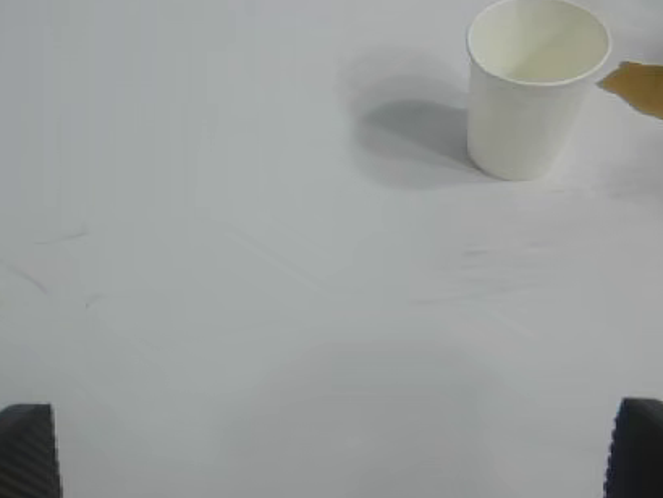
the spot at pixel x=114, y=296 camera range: 45.5 cm.
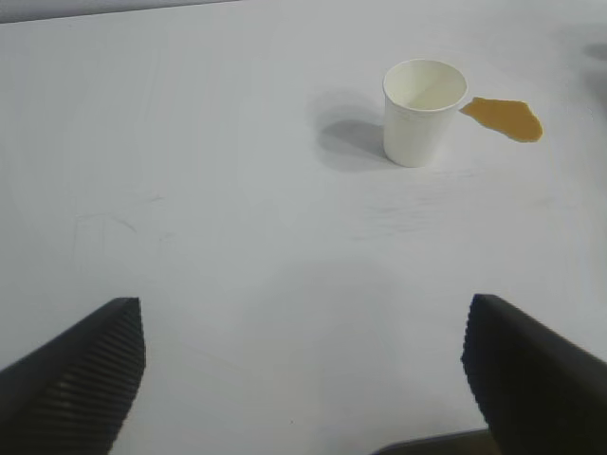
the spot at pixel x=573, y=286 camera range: 41.5 cm.
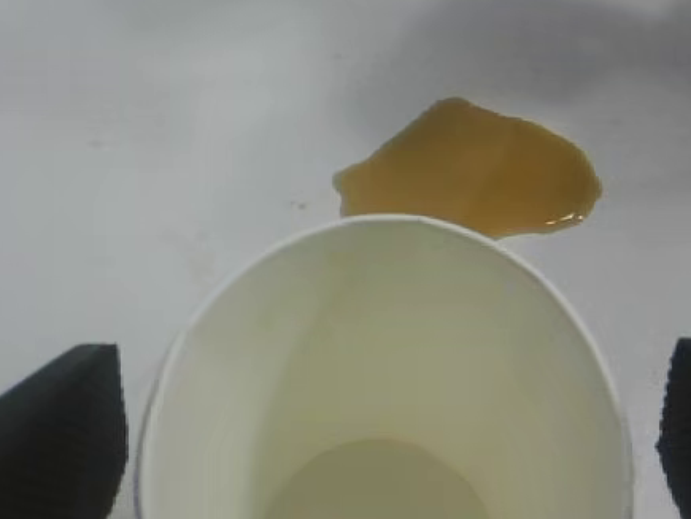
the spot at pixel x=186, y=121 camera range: 28.3 cm.
